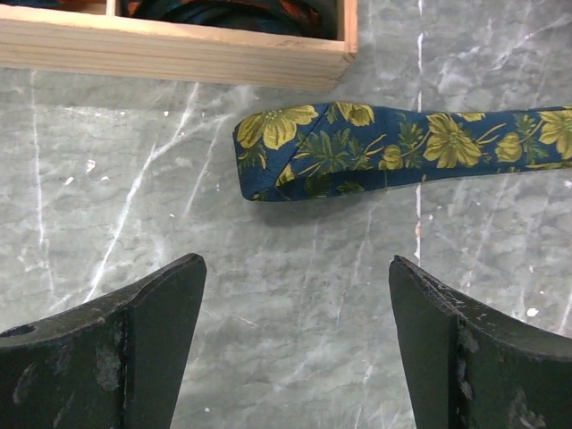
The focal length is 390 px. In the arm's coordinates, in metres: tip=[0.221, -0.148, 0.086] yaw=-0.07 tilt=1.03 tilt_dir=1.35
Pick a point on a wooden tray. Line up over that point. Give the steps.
Wooden tray: at (87, 40)
Spot straight below the gripper: (267, 262)
Error right in the image ≈ -0.091 m
Error up in the image ≈ 0.100 m
Image right, in the arm's axes = (cos(yaw), sin(yaw)) = (cos(-0.07), sin(-0.07)) = (0.998, -0.070)
Image up, in the arm's axes = (-sin(yaw), cos(yaw)) = (0.070, 0.998)
Move = error right × image right + error up × image up = -0.091 × (0.998, -0.070) + 0.100 × (0.070, 0.998) = (-0.084, 0.106) m
Target = tip + move = (0.221, -0.148) + (-0.084, 0.106) = (0.137, -0.042) m
Length of the move = √((-0.084)² + 0.106²) = 0.135 m
Already lined up (within 0.02 m)? 0.135 ≥ 0.02, so no
